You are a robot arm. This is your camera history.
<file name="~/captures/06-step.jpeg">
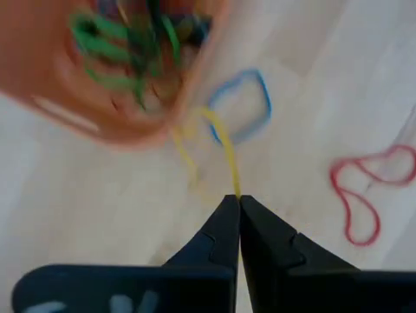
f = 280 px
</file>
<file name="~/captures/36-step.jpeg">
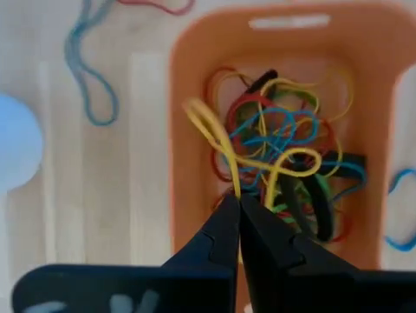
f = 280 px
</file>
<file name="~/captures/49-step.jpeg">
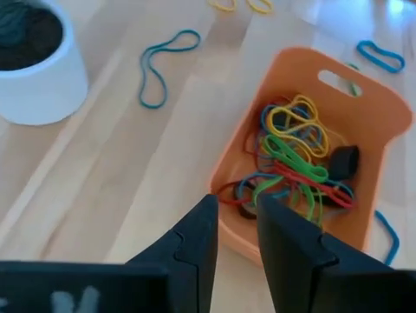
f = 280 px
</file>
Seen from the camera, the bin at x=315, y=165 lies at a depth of 11.4 inches.
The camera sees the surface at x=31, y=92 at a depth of 9.3 inches.
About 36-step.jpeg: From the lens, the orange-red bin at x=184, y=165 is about 7.7 inches away.
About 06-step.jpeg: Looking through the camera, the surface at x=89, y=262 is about 10.2 inches away.
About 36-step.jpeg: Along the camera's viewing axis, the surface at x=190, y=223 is 8.5 inches out.
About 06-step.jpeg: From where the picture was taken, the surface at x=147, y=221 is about 10.1 inches away.
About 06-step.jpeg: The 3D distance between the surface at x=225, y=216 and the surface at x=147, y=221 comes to 7.3 inches.
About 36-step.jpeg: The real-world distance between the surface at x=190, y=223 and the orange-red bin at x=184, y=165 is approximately 1.9 inches.
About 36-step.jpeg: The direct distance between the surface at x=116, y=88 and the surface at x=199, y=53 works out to 4.0 inches.
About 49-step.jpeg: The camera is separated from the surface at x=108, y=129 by 11.4 inches.
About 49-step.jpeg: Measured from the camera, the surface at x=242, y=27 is 15.4 inches away.
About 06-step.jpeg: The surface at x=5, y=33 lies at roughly 7.6 inches from the camera.
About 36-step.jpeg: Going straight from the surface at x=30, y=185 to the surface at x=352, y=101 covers 12.4 inches.
